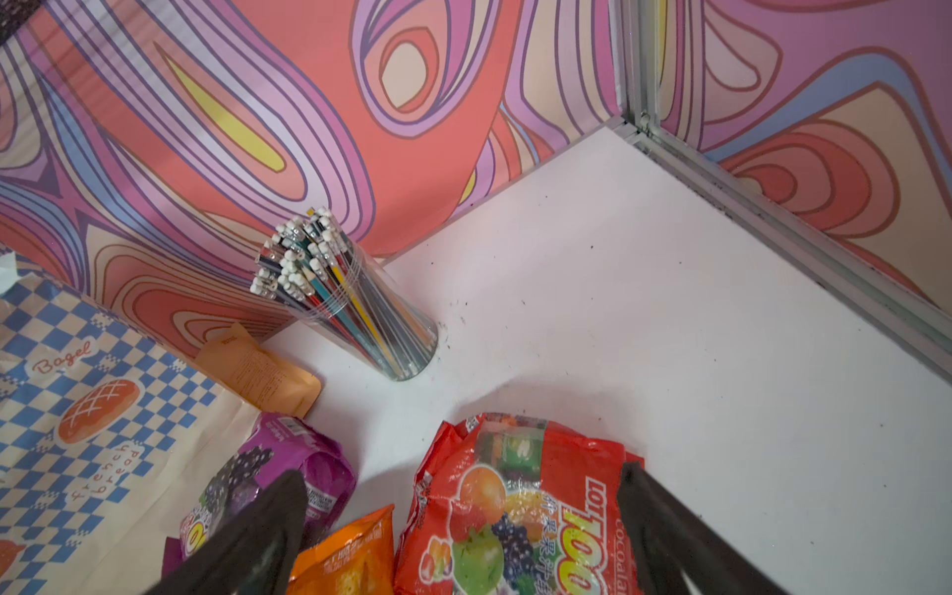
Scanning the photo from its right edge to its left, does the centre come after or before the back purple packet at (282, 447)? Before
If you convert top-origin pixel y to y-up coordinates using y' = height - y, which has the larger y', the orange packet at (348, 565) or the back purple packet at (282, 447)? The back purple packet
